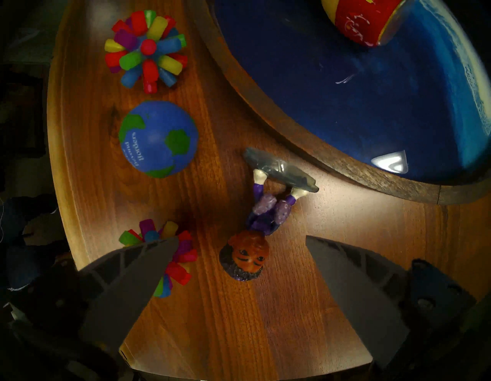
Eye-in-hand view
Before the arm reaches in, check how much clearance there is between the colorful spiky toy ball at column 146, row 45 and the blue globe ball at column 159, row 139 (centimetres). 2cm
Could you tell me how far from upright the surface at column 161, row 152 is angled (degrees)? 50°
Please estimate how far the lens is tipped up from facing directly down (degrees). 11°
